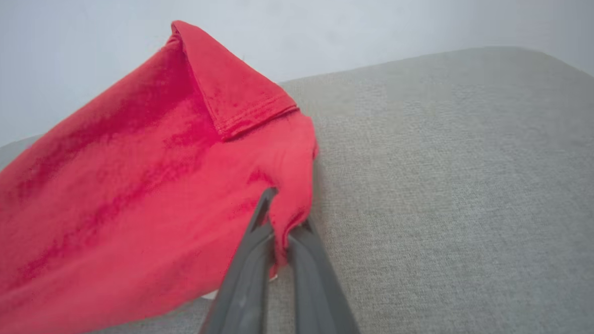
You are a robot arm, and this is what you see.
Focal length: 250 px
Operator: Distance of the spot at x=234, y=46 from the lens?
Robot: 472 millimeters
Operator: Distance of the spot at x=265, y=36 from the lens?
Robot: 461 millimeters
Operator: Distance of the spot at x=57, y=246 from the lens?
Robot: 158 millimeters
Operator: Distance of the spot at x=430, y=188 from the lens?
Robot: 172 millimeters
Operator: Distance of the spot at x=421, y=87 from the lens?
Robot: 272 millimeters
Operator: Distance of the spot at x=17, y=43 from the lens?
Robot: 454 millimeters
